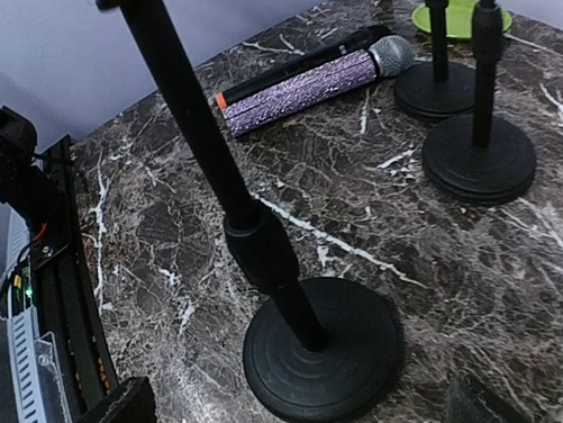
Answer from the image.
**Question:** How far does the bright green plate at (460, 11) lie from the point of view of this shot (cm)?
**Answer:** 51.6

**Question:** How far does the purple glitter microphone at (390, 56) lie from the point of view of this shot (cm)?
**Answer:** 41.3

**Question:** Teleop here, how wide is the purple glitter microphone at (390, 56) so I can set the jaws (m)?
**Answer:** 0.038

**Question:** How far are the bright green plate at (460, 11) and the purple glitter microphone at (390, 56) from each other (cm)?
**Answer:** 22.5

